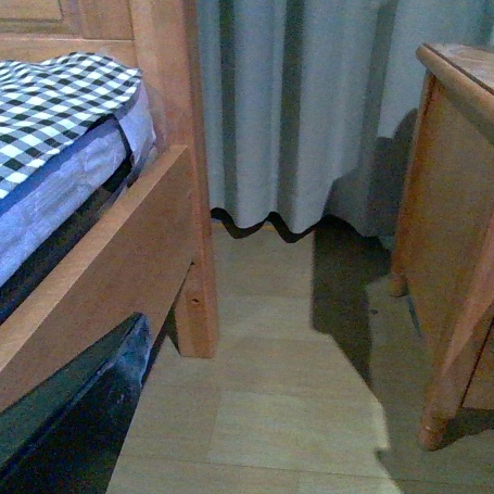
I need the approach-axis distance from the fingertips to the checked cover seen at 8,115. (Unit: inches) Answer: 9.9 in along the approach axis.
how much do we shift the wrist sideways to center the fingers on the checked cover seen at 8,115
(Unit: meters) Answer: Something like 0.215 m left.
